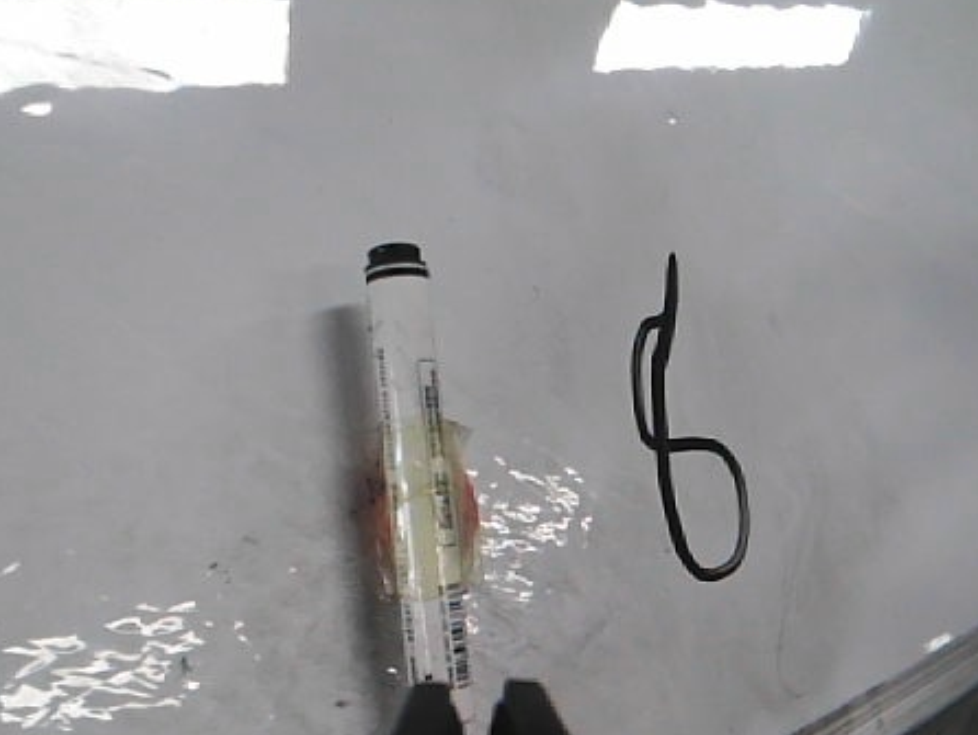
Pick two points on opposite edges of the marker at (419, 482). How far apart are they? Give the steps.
Physical size ≈ 1.5 cm
Opposite edges: (386, 486), (449, 480)
Apparent size = √((449 - 386)² + (486 - 480)²) = 63 px
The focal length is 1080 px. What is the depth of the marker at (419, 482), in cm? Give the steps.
Distance from the camera = focal length · physical size / apparent size = 1080 · 1.5 / 63 = 25.7 cm
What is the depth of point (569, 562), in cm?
30.2
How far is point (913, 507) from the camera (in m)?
0.41
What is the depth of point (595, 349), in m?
0.32
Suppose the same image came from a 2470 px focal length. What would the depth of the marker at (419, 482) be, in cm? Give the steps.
Distance from the camera = focal length · physical size / apparent size = 2470 · 1.5 / 63 = 58.8 cm
